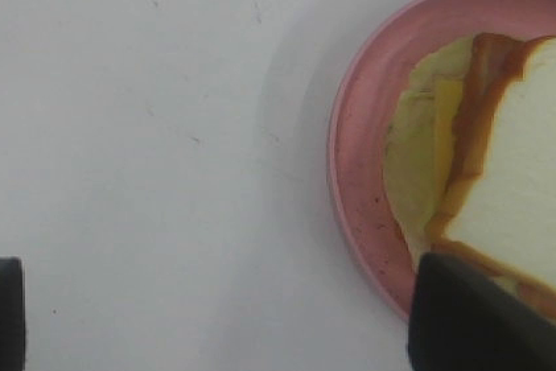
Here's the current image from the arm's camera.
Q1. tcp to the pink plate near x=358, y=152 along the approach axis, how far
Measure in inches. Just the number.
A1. 9.2

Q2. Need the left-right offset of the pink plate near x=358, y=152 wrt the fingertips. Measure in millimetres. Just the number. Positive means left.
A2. -82

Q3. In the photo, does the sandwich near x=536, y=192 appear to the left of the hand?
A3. no

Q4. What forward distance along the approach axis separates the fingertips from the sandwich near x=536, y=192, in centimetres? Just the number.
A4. 18.7

